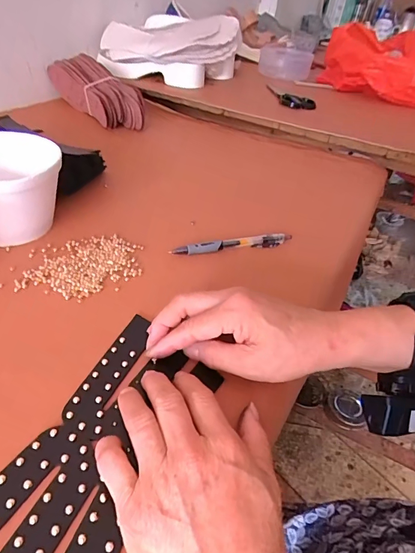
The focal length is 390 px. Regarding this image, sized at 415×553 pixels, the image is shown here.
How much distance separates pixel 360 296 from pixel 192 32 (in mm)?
1151

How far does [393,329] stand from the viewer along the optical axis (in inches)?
10.87

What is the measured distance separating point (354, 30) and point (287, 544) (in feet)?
2.77

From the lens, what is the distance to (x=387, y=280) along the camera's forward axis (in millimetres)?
1582

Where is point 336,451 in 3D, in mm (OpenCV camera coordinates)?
(356, 485, 1064)

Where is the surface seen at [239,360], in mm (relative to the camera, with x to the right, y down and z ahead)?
(22, 58, 265)

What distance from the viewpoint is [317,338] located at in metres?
0.27

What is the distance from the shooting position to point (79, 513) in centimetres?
20.2

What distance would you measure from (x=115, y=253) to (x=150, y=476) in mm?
252

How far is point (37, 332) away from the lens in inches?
12.11

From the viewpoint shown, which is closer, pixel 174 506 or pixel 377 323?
pixel 174 506

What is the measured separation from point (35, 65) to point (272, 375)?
77.8 cm

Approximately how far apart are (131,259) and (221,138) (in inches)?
16.85

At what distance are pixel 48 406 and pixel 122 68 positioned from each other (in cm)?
76.0

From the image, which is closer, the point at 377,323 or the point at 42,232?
the point at 377,323

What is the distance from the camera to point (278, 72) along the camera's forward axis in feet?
3.03

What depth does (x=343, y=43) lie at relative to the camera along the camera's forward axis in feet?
2.51

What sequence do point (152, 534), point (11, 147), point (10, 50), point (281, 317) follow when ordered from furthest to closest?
point (10, 50)
point (11, 147)
point (281, 317)
point (152, 534)

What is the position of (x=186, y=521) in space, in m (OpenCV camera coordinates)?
(-0.010, 0.116, 0.178)

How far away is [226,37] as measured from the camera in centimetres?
74.1

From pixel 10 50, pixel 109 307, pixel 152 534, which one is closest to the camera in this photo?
pixel 152 534

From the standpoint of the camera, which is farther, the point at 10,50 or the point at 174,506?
the point at 10,50

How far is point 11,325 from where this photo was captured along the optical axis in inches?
12.22
